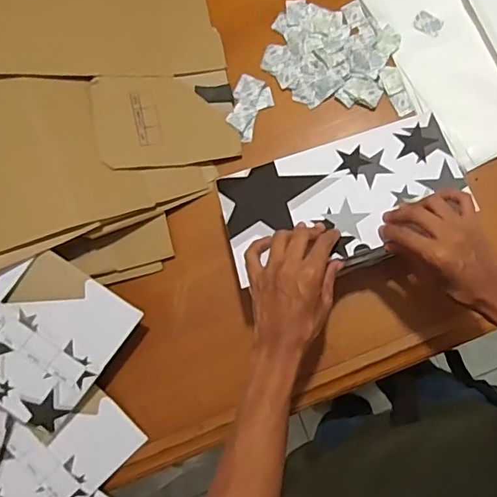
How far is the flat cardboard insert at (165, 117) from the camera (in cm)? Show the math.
Endpoints: (96, 138), (236, 132)
True size ~ 19.5 cm
Size in pixels = sqrt((236 - 96)**2 + (138 - 132)**2) = 140 px
Focal length ~ 510 px
Distance from the camera = focal length * true size / size in pixels = 510 * 19.5 / 140 = 71.0 cm
